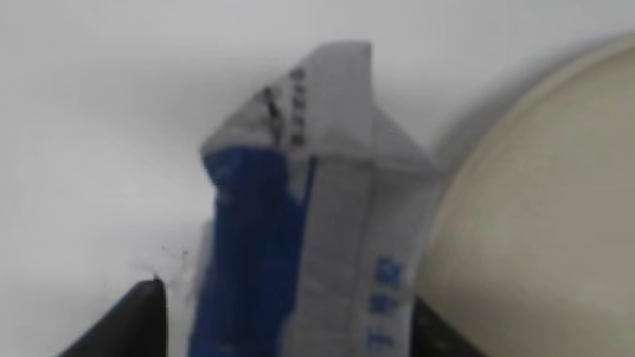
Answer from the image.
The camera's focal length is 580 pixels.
How far off is the plate at (542, 234) from the hand's fingertips? 9.1 centimetres.
